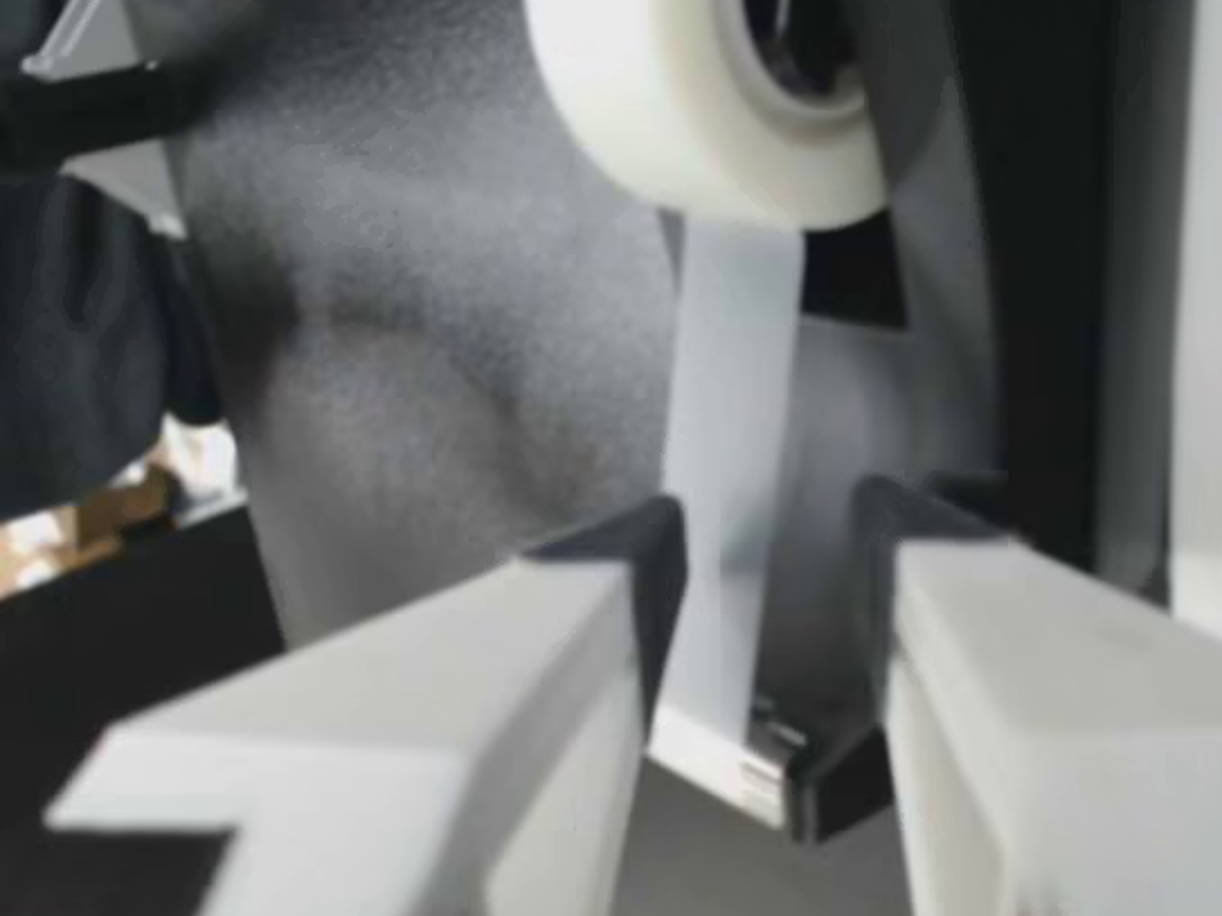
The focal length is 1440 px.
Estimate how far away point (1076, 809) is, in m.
0.061
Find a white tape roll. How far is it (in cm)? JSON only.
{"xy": [674, 77], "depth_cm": 13.9}
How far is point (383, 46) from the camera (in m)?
0.284
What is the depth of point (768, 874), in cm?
29.4
